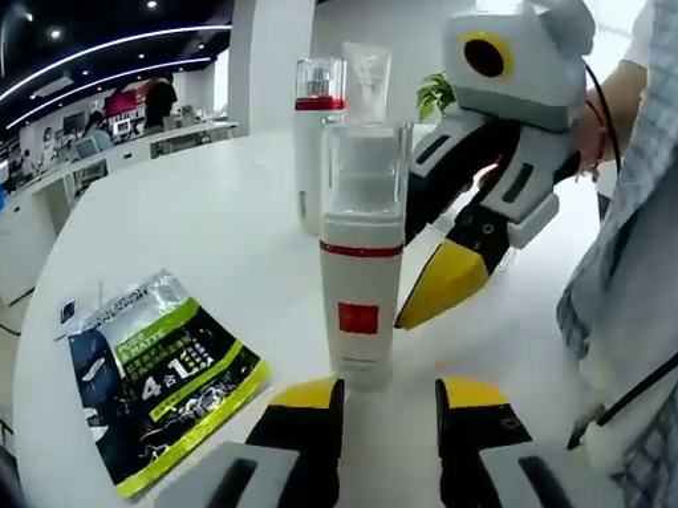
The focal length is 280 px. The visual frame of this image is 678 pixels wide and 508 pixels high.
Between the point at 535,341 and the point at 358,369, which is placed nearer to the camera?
the point at 358,369

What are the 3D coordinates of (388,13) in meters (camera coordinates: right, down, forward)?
(0.396, -2.568, 2.146)

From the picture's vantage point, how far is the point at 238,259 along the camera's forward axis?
23.9cm

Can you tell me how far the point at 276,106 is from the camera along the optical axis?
232.3 cm

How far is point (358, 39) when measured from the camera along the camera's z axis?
2487 millimetres

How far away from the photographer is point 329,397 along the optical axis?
0.09m

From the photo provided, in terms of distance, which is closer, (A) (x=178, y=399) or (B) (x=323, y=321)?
(A) (x=178, y=399)

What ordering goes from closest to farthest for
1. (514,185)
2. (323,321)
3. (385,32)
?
(514,185) → (323,321) → (385,32)

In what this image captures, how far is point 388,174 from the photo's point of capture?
0.07 metres

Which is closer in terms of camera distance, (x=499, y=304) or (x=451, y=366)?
(x=451, y=366)

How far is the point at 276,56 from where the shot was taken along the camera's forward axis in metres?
2.09

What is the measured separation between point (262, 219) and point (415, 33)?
2.87m

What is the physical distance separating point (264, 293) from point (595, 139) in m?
0.26

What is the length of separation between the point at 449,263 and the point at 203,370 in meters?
0.14

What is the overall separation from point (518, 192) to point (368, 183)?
3.34 inches

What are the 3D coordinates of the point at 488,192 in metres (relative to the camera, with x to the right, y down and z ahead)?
(0.072, -0.030, 0.120)

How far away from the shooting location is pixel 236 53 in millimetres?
2085

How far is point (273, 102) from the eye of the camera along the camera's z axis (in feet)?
7.51

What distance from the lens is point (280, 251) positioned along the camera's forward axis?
0.25m

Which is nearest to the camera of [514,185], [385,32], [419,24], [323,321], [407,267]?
[514,185]

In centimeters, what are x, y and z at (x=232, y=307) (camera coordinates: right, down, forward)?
(-7.6, 3.7, 18.6)

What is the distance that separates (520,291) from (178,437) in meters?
0.26

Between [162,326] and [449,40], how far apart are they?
0.801ft
